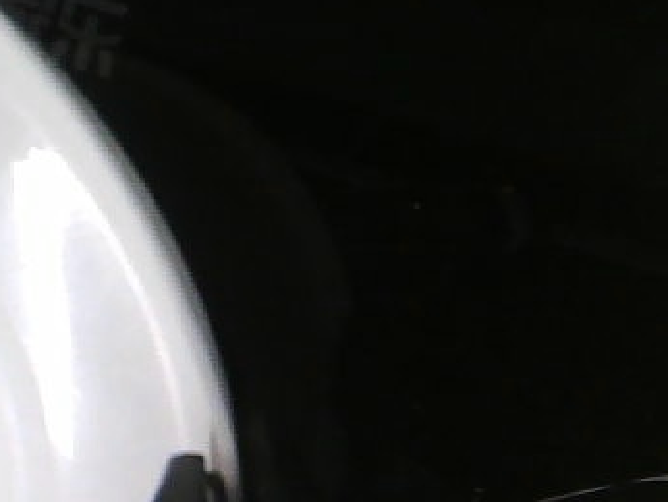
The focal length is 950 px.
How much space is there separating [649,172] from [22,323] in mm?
113

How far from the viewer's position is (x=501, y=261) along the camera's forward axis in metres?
0.180

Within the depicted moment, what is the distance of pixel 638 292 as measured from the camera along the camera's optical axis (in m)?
0.178

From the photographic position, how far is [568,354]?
179 mm

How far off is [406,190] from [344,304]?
2.4cm

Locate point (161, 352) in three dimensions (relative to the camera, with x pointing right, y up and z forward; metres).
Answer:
(-0.022, -0.013, 0.120)

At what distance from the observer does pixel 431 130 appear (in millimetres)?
180

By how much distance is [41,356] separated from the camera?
127mm

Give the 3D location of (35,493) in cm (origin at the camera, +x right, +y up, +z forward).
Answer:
(-4.2, -3.4, 13.0)

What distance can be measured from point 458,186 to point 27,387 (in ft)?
0.291

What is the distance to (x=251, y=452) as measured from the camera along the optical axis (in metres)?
0.109

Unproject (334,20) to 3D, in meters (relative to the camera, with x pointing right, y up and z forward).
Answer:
(0.000, 0.043, 0.179)

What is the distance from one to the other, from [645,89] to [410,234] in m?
0.048

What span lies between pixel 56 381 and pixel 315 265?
0.221 ft

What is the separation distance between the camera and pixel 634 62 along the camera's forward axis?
17.7 cm

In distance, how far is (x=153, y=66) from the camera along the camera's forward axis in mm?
182

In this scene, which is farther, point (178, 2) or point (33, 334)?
point (178, 2)

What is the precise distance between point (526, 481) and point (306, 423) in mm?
41

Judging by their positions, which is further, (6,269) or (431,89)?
(431,89)

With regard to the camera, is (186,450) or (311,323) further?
(311,323)

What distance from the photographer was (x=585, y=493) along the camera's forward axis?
0.180m
